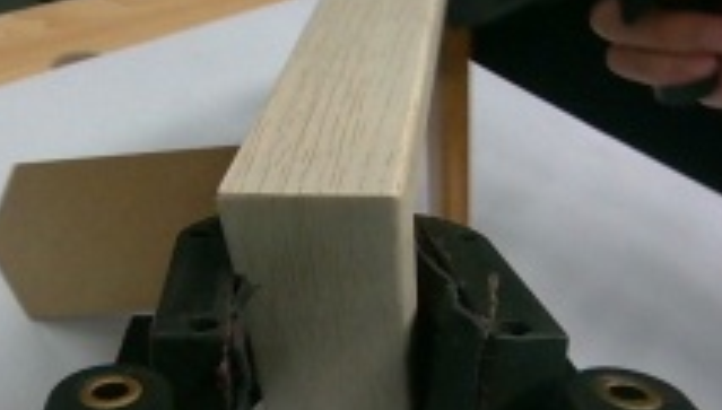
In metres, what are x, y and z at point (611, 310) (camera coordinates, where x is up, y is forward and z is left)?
(-0.056, 0.404, -0.129)

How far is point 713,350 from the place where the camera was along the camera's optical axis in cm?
40.5

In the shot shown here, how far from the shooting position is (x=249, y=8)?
0.605 metres

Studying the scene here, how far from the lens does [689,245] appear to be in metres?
0.483

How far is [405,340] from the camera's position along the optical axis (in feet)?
0.298

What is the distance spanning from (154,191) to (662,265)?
319mm

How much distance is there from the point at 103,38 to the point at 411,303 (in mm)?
466

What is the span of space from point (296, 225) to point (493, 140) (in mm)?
441

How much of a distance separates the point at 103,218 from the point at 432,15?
0.167 m

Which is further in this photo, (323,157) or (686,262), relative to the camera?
(686,262)

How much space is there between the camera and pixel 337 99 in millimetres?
102

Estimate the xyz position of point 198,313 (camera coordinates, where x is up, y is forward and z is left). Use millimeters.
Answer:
(-12, 79, 18)

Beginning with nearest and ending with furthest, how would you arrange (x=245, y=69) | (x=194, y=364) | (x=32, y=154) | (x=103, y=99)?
1. (x=194, y=364)
2. (x=32, y=154)
3. (x=103, y=99)
4. (x=245, y=69)

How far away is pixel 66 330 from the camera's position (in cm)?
27.4

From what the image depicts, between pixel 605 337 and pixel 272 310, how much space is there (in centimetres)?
32.8

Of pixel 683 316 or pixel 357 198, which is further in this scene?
pixel 683 316

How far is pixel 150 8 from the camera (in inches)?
21.78

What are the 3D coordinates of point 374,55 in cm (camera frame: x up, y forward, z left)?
(2.3, 11.8, -0.2)

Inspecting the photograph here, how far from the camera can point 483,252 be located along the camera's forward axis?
0.096m

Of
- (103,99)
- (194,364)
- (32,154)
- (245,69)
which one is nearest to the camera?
(194,364)

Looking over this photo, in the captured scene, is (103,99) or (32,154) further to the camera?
(103,99)

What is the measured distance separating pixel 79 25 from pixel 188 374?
1.589ft

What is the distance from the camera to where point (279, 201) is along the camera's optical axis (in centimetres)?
8.4
